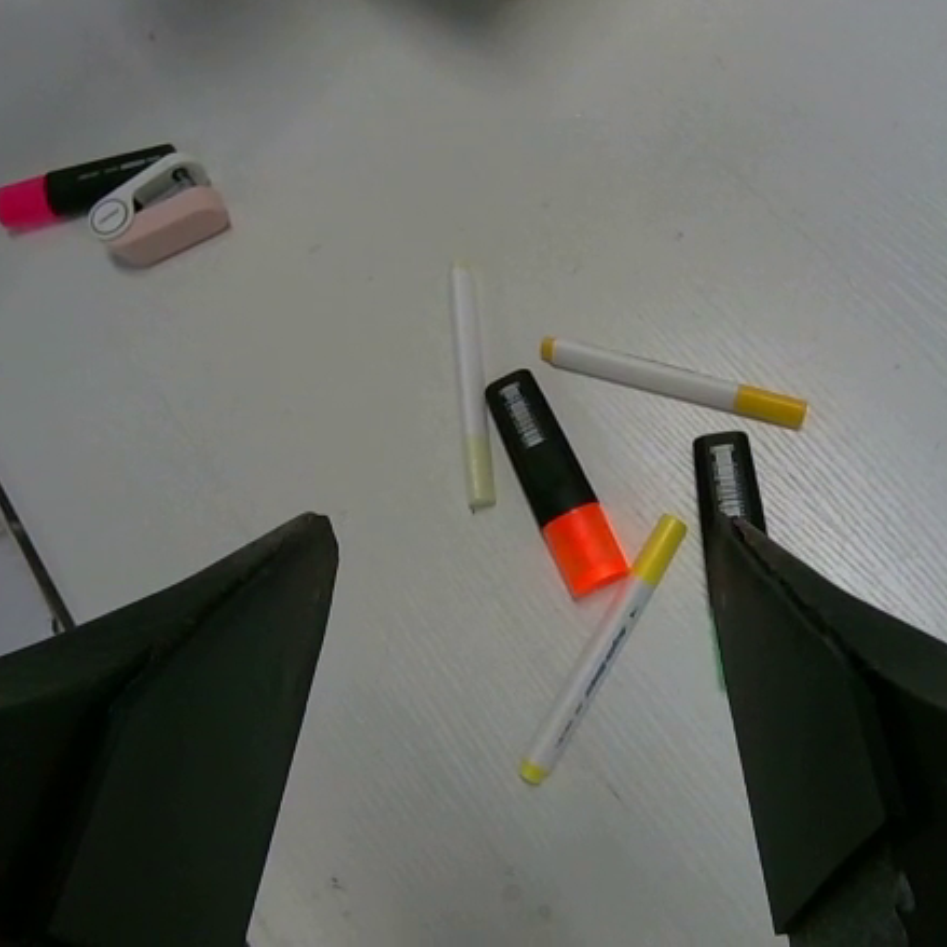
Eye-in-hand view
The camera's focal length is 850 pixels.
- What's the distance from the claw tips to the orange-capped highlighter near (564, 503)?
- ~21.2 centimetres
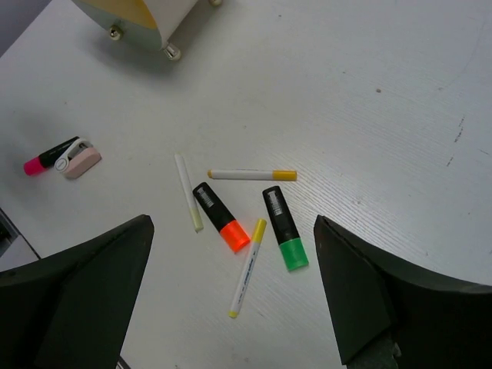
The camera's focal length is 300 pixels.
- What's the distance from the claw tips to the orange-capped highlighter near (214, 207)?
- ~24.9 centimetres
